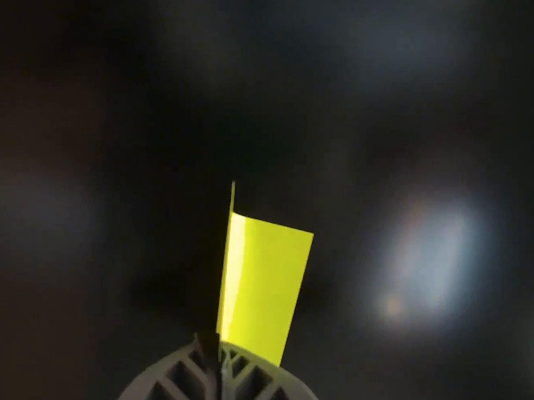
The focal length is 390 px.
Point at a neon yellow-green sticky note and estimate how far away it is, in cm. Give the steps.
Position in the image: (266, 255)
Edge pixels: (223, 274), (298, 293)
Apparent size = sqrt((298 - 223)^2 + (293 - 274)^2) = 77 px
Real size ≈ 3.0 cm
Distance = focal length * real size / apparent size = 390 * 3.0 / 77 = 15.2 cm
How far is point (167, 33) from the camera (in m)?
0.143
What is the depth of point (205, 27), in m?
0.143
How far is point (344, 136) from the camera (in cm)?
14.5
